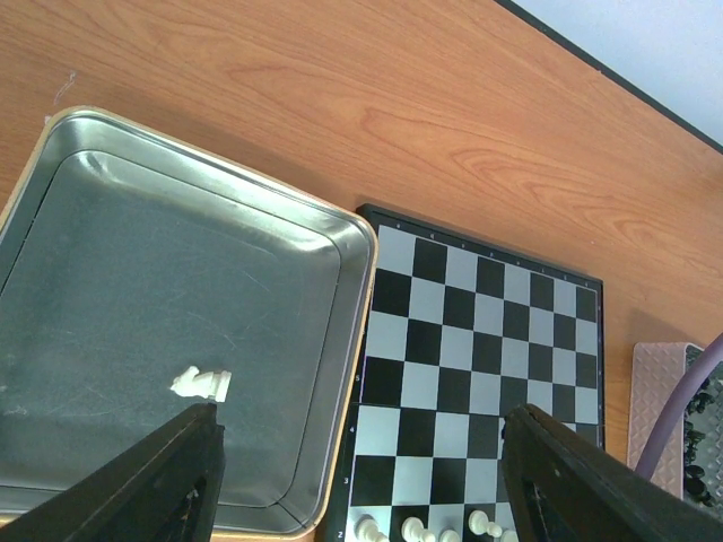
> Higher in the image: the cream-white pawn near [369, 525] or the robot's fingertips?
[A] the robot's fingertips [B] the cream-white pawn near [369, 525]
A
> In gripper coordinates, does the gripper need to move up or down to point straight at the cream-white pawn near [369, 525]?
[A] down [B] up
A
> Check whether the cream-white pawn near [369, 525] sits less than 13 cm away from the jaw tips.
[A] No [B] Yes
A
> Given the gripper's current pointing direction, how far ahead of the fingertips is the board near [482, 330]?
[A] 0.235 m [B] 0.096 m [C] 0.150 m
A
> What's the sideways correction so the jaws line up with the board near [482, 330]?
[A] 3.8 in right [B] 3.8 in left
A
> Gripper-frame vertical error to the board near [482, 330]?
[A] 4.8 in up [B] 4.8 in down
B
